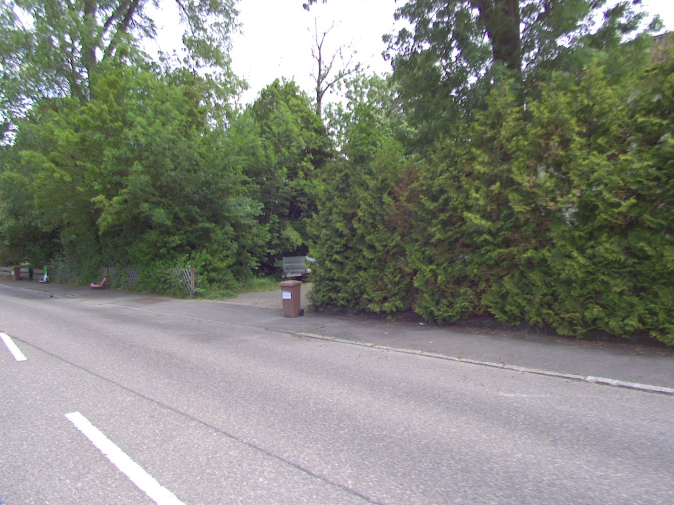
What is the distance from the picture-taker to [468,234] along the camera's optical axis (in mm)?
9253

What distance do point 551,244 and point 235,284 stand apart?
1354cm

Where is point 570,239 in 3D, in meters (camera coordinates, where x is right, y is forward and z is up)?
(4.07, 8.01, 0.22)

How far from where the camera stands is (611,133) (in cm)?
787

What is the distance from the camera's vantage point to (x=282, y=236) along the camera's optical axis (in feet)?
83.3

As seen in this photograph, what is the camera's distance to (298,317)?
1141 centimetres

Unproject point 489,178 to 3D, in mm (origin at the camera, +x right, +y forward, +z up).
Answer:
(3052, 9090, 1445)

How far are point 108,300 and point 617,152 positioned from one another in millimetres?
16705

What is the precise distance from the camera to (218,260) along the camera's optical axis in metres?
18.1

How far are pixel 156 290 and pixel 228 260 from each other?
316 centimetres

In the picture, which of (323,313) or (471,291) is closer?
(471,291)

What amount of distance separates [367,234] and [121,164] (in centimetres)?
1173

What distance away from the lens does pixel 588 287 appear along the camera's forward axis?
7.85m

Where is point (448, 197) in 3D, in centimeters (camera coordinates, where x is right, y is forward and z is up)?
(234, 947, 113)

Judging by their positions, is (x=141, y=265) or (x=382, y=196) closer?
(x=382, y=196)

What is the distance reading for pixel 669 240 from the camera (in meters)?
7.16

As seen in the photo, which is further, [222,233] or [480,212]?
[222,233]

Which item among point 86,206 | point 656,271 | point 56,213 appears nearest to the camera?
point 656,271

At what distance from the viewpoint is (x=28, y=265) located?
112 feet

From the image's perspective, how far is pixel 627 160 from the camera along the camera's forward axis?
7353mm

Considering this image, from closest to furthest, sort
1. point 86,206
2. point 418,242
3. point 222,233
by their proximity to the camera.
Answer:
point 418,242, point 222,233, point 86,206

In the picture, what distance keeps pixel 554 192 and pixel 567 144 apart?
3.21 feet

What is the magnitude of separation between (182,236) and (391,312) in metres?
10.2
